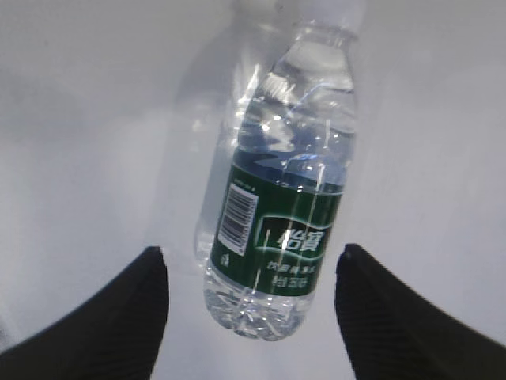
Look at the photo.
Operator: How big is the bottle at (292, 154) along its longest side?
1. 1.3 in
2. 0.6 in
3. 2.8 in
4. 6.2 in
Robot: 4. 6.2 in
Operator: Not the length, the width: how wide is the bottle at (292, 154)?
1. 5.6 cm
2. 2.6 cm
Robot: 1. 5.6 cm
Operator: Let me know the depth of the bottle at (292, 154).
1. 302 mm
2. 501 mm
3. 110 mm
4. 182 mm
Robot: 4. 182 mm
